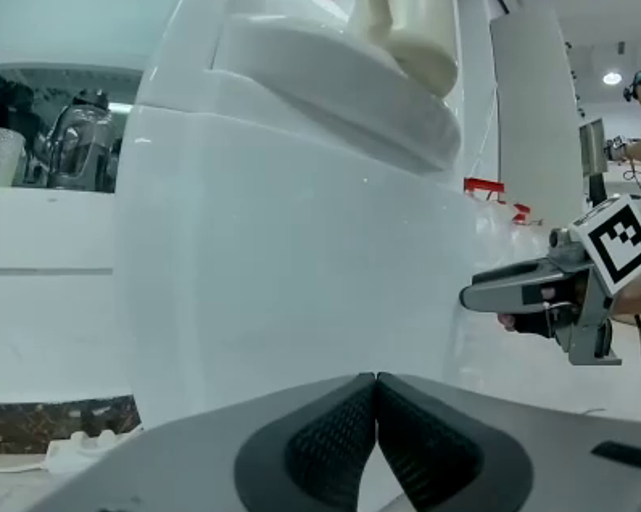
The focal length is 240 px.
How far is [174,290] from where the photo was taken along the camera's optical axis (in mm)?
105

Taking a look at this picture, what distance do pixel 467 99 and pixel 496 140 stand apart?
36.1cm

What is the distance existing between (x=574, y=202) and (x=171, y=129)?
52.45 inches

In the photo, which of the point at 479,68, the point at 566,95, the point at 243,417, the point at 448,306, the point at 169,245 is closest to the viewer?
the point at 243,417

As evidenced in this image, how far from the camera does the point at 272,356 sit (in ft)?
0.42

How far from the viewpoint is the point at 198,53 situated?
0.09 metres

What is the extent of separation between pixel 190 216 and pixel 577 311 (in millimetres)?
295

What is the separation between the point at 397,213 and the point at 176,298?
142mm

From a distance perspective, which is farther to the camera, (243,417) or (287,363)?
(287,363)

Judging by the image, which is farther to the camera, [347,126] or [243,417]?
[347,126]

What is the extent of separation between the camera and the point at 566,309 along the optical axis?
0.15 m

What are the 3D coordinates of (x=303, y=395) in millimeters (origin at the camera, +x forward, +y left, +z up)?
(88, 8, -53)

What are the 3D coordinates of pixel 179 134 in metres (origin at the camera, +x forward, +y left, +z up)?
(0.098, 0.064, 0.052)

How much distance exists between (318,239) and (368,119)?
81mm

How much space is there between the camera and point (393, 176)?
0.16 metres

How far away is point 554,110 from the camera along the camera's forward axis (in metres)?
0.73

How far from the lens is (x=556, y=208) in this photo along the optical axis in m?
0.77

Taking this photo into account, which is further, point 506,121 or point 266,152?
point 506,121

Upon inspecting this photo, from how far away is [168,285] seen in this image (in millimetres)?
103

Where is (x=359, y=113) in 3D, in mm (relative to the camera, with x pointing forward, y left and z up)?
(133, -21, 86)

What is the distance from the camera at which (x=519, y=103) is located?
0.87 m

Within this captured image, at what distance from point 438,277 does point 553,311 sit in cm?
13.3

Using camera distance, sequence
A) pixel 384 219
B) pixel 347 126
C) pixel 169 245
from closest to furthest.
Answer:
pixel 169 245, pixel 347 126, pixel 384 219
